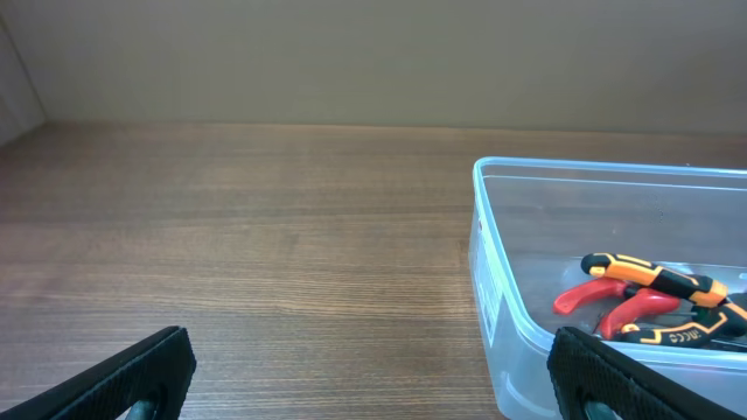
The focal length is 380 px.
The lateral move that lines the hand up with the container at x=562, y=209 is 0.164 m right.
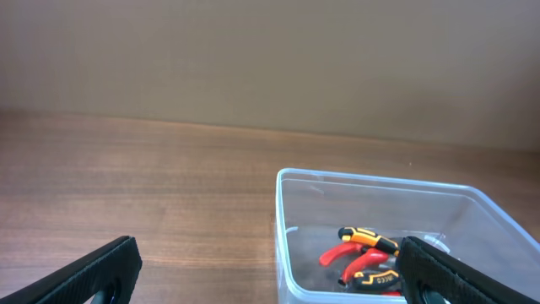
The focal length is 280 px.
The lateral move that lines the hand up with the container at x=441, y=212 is 0.270 m right.
